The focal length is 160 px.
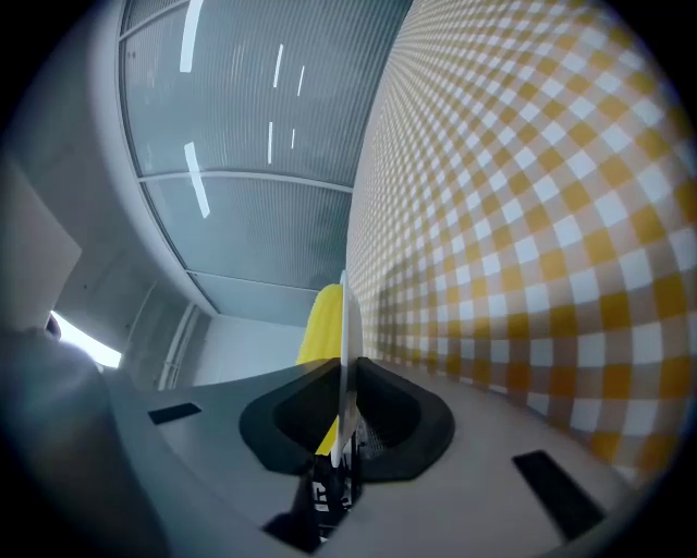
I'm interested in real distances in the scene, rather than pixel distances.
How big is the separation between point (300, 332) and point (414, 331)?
99.71 inches

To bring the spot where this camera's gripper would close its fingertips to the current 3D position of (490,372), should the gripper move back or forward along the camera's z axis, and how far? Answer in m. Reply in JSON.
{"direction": "back", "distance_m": 0.051}

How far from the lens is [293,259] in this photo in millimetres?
1299

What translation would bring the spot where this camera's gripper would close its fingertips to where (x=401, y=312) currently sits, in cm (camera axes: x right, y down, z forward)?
(5.5, -2.1, 4.2)

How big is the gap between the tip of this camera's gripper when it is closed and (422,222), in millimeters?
125

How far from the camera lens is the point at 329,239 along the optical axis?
114.6 cm

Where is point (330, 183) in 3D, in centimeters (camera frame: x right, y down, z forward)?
(-11.1, -52.4, 83.8)

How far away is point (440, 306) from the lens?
9.9 centimetres

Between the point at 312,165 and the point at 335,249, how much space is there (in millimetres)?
605

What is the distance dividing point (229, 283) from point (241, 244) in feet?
2.285

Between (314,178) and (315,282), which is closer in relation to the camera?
(314,178)

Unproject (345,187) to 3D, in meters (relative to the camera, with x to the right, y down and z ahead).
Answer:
(-0.027, -0.504, 0.855)

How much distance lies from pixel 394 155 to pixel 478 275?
23.2 centimetres

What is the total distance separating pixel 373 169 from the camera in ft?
1.130

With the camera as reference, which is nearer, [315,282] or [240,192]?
[240,192]

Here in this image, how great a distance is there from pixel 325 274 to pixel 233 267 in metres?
0.883

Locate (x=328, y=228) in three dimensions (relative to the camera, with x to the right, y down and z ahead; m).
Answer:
(-0.150, -0.334, 1.077)

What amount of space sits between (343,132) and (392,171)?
0.679 metres

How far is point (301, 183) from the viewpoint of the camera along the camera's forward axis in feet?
2.730

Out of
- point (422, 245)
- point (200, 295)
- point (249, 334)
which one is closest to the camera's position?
point (422, 245)

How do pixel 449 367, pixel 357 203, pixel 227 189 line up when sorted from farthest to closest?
pixel 227 189
pixel 357 203
pixel 449 367

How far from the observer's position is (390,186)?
221 millimetres

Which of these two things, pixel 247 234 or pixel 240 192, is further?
pixel 247 234

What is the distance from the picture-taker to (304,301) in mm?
1808

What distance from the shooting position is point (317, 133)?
631 mm

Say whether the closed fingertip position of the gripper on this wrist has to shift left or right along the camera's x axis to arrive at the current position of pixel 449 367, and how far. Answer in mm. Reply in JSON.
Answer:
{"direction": "right", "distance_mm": 65}

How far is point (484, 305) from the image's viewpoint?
6.7cm
